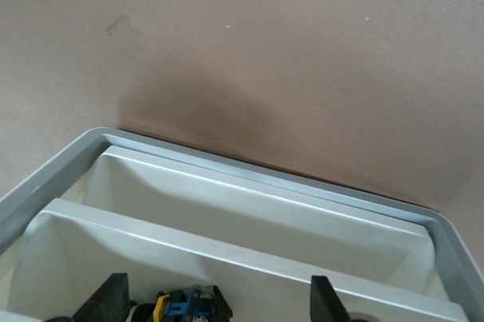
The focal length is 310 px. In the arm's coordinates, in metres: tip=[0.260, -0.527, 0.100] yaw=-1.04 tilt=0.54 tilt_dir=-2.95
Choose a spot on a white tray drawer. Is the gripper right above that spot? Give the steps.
White tray drawer: at (244, 260)
Where the gripper would land: (225, 268)
Gap right in the picture ≈ 0.011 m
Gap up in the picture ≈ 0.007 m
Picture right, in the arm's axes = (cos(yaw), sin(yaw)) = (cos(-1.04), sin(-1.04)) = (0.506, -0.862)
Picture up, in the arm's axes = (-sin(yaw), cos(yaw)) = (0.862, 0.506)
Move = gap right × picture right + gap up × picture up = 0.011 × (0.506, -0.862) + 0.007 × (0.862, 0.506) = (0.012, -0.006) m
New position = tip + move = (0.260, -0.527) + (0.012, -0.006) = (0.272, -0.533) m
Distance to move = √(0.012² + (-0.006)²) = 0.013 m
Lined up (within 0.02 m)? 0.013 < 0.02, so yes
